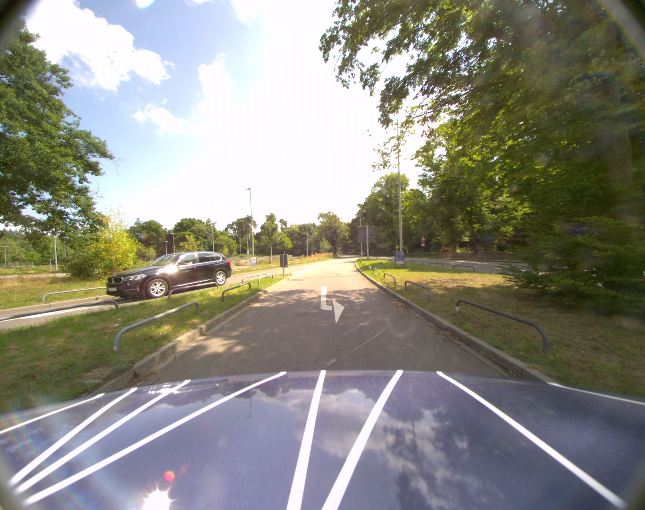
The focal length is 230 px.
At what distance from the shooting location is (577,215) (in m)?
4.45

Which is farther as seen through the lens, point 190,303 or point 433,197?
point 433,197

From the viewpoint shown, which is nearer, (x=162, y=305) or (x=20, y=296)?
(x=162, y=305)

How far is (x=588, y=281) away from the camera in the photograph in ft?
13.7

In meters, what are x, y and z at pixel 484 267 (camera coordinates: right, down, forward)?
(11.36, 0.73, 15.98)

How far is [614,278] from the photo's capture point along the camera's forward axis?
12.8 feet

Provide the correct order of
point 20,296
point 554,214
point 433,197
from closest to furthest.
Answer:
point 554,214
point 20,296
point 433,197

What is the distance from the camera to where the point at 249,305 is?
6.74m

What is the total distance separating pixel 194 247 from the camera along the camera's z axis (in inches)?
1964

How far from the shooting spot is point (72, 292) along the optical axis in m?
10.1

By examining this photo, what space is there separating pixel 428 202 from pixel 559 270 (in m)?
35.9

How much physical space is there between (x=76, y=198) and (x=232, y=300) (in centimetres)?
1738

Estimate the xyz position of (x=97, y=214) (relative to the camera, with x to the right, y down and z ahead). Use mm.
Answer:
(-16480, -3154, 16522)

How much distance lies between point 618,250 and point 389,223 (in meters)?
55.5

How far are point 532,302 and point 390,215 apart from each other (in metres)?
53.5

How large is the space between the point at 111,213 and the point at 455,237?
134 ft

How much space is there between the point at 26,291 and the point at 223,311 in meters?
13.3

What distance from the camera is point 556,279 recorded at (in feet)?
15.0

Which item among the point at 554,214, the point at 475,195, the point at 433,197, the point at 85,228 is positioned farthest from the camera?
the point at 433,197

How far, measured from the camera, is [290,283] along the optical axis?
11955mm

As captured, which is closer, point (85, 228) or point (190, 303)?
point (190, 303)

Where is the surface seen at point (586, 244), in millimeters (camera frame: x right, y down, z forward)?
(5115, -256, 4409)

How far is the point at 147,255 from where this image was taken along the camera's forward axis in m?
64.3
